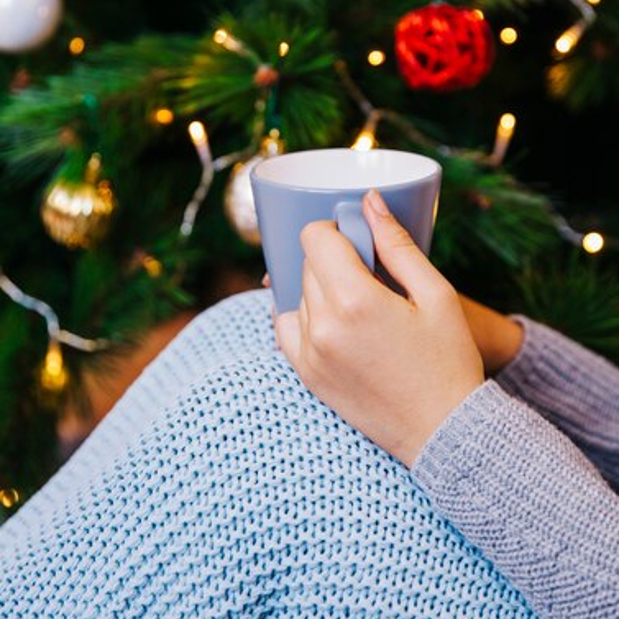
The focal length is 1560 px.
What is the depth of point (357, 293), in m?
0.727
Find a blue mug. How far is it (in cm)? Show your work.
Pixel: (339, 204)
Opposite edges: (260, 230), (440, 171)
Size in pixels = √((440 - 260)² + (230 - 171)²) = 189 px
True size ≈ 9.3 cm
Depth = focal length · true size / size in pixels = 1560 · 9.3 / 189 = 76.8 cm
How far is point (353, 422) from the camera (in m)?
0.746
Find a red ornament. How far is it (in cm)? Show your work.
Pixel: (444, 48)
Opposite edges: (394, 46), (493, 48)
Size in pixels = √((493 - 394)² + (48 - 46)²) = 99 px
True size ≈ 6.3 cm
Depth = focal length · true size / size in pixels = 1560 · 6.3 / 99 = 99.3 cm
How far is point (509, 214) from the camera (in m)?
1.051
